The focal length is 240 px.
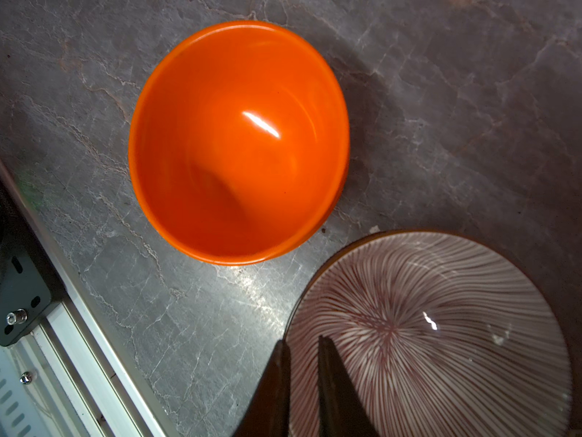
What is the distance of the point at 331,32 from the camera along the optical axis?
17.9cm

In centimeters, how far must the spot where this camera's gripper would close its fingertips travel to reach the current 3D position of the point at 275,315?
9.1

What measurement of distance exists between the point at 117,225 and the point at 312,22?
0.718ft

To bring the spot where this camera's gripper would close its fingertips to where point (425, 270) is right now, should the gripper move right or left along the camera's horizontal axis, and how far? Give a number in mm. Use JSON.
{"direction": "right", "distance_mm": 66}

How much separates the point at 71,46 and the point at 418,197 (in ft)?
1.05

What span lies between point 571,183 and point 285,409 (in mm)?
208

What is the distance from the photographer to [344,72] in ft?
0.58

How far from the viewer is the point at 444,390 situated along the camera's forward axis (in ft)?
0.42

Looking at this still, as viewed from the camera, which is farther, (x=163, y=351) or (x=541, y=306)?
(x=163, y=351)

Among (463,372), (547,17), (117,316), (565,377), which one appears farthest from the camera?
(117,316)

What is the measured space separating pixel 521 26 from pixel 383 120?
10.4 cm

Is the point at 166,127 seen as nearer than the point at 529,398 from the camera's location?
No

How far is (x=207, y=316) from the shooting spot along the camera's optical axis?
0.639 feet

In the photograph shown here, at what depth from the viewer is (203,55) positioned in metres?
0.13

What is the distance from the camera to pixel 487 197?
0.16 metres

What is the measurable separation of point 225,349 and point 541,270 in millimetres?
223

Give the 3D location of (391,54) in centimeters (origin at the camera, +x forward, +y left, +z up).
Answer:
(17.0, -7.3, 10.9)

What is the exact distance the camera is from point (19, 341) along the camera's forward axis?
8.85 inches

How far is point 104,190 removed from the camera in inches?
8.45

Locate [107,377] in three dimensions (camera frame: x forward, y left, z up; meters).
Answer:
(0.211, 0.151, -0.123)

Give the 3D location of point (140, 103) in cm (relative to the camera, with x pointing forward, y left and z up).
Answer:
(12.8, 7.7, 5.5)

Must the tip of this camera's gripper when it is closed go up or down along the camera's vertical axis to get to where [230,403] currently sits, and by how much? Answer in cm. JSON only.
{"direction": "down", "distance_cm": 8.2}

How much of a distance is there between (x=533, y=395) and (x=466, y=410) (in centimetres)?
3.2

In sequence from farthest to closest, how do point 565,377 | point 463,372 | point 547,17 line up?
point 547,17
point 463,372
point 565,377

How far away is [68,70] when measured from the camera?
0.736 ft

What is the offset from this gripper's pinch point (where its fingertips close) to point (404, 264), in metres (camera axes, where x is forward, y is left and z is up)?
(0.033, -0.056, 0.026)

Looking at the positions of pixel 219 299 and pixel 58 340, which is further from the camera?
pixel 58 340
